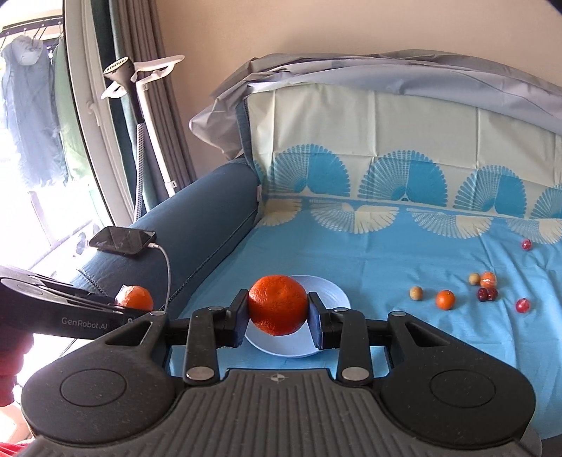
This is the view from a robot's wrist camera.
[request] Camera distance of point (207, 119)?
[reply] 79.4cm
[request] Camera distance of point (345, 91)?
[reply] 65.5cm
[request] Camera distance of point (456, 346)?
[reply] 6.0cm
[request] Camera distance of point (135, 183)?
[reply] 98.8cm
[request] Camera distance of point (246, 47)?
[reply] 81.3cm
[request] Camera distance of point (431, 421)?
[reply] 3.6cm
